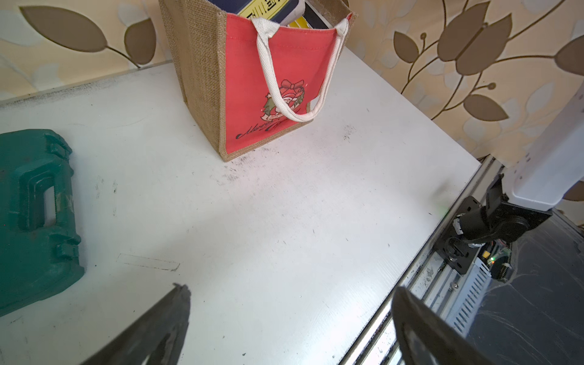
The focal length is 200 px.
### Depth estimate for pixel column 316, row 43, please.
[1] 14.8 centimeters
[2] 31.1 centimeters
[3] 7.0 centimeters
2

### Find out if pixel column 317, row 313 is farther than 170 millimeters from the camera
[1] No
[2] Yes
2

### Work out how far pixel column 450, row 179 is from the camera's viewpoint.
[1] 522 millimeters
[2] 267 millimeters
1

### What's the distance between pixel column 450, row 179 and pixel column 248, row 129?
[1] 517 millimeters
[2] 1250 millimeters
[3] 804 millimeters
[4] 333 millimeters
1

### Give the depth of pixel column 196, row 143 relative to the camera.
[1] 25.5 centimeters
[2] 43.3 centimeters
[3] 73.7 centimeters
2

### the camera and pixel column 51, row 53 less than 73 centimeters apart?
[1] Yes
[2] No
1

